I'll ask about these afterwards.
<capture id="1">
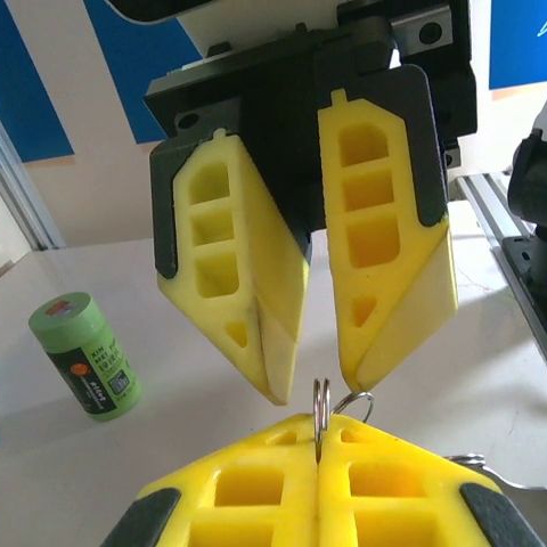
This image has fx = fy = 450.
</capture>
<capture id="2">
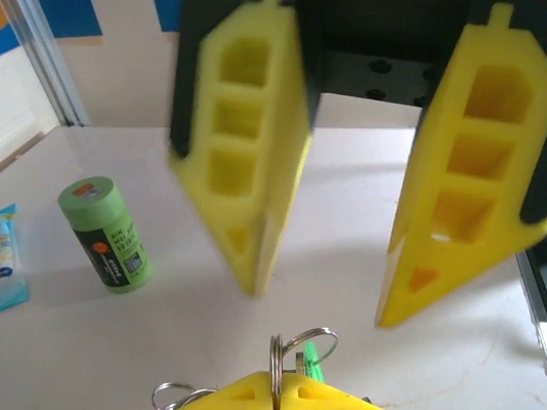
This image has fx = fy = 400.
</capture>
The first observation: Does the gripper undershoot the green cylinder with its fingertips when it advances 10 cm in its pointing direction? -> Yes.
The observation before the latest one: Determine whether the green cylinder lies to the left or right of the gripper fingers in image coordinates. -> left
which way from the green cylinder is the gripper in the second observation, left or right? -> right
